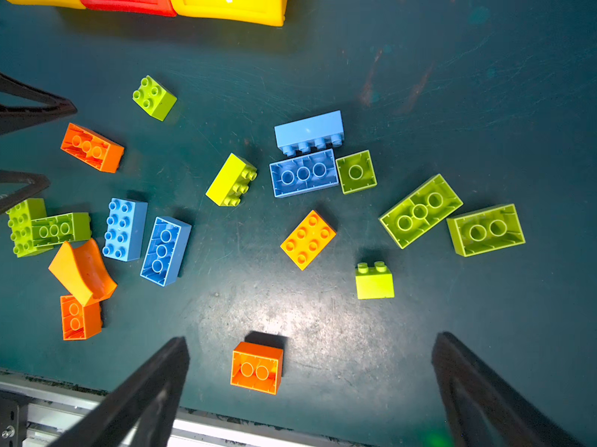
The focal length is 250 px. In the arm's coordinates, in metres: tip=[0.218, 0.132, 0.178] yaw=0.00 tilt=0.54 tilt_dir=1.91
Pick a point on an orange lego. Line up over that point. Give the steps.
Orange lego: at (313, 233)
Spot straight below the gripper: (329, 266)
Error right in the image ≈ -0.014 m
Error up in the image ≈ 0.032 m
Image right, in the arm's axes = (cos(yaw), sin(yaw)) = (cos(0.00), sin(0.00)) = (1.000, 0.000)
Image up, in the arm's axes = (-sin(yaw), cos(yaw)) = (0.000, 1.000)
Move = error right × image right + error up × image up = -0.014 × (1.000, 0.000) + 0.032 × (0.000, 1.000) = (-0.014, 0.032) m
Target = tip + move = (0.218, 0.132) + (-0.014, 0.032) = (0.204, 0.164) m
Length of the move = √((-0.014)² + 0.032²) = 0.035 m
Lined up to begin with (within 0.02 m)? 0.035 ≥ 0.02, so no
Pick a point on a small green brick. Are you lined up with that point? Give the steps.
Small green brick: at (485, 230)
Spot straight below the gripper: (329, 266)
Error right in the image ≈ 0.133 m
Error up in the image ≈ 0.036 m
Image right, in the arm's axes = (cos(yaw), sin(yaw)) = (cos(0.00), sin(0.00)) = (1.000, 0.000)
Image up, in the arm's axes = (-sin(yaw), cos(yaw)) = (0.000, 1.000)
Move = error right × image right + error up × image up = 0.133 × (1.000, 0.000) + 0.036 × (0.000, 1.000) = (0.133, 0.036) m
Target = tip + move = (0.218, 0.132) + (0.133, 0.036) = (0.351, 0.168) m
Length of the move = √(0.133² + 0.036²) = 0.138 m
Lined up (within 0.02 m)? 0.138 ≥ 0.02, so no
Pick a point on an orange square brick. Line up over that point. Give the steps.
Orange square brick: at (94, 150)
Spot straight below the gripper: (329, 266)
Error right in the image ≈ -0.271 m
Error up in the image ≈ 0.120 m
Image right, in the arm's axes = (cos(yaw), sin(yaw)) = (cos(0.00), sin(0.00)) = (1.000, 0.000)
Image up, in the arm's axes = (-sin(yaw), cos(yaw)) = (0.000, 1.000)
Move = error right × image right + error up × image up = -0.271 × (1.000, 0.000) + 0.120 × (0.000, 1.000) = (-0.271, 0.120) m
Target = tip + move = (0.218, 0.132) + (-0.271, 0.120) = (-0.053, 0.252) m
Length of the move = √((-0.271)² + 0.120²) = 0.296 m
Lined up to begin with (within 0.02 m)? 0.296 ≥ 0.02, so no
